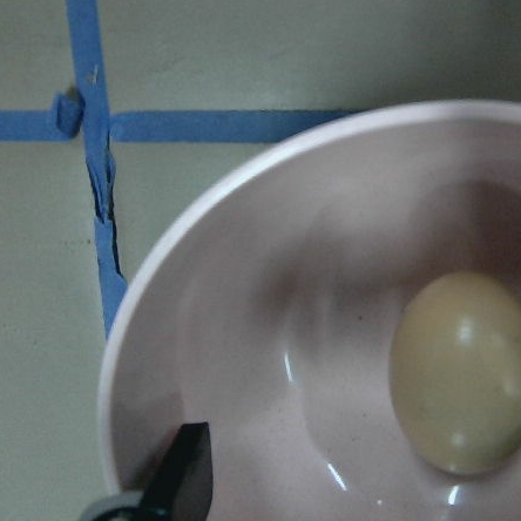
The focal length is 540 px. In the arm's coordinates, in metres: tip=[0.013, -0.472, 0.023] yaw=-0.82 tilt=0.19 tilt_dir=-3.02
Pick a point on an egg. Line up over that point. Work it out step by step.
Egg: pixel (466, 353)
Spot straight below the gripper: (371, 399)
Error right in the image ≈ 0.025 m
Error up in the image ≈ 0.031 m
Image right, in the arm's axes = (cos(yaw), sin(yaw)) = (cos(-0.82), sin(-0.82)) = (0.682, -0.731)
Image up, in the arm's axes = (-sin(yaw), cos(yaw)) = (0.731, 0.682)
Move = error right · image right + error up · image up = 0.025 · (0.682, -0.731) + 0.031 · (0.731, 0.682) = (0.040, 0.003) m
New position = tip + move = (0.013, -0.472) + (0.040, 0.003) = (0.053, -0.469) m
Length of the move = √(0.040² + 0.003²) = 0.040 m
Lined up to begin with (within 0.02 m)? 0.040 ≥ 0.02, so no
